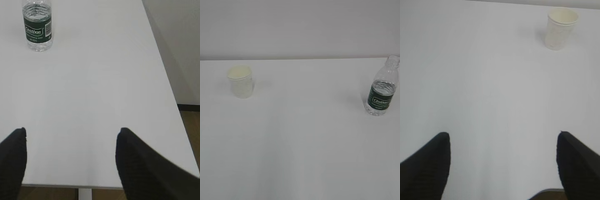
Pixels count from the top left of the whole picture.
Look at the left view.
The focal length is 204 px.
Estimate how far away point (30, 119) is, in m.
0.36
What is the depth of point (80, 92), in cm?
39.9
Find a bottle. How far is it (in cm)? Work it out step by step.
Location: (36, 25)
Edges: (24, 26), (51, 25)
Size in pixels = sqrt((51 - 24)^2 + (26 - 25)^2) = 27 px
True size ≈ 5.3 cm
Depth = focal length * true size / size in pixels = 204 * 5.3 / 27 = 40.0 cm
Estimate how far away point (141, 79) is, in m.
0.43
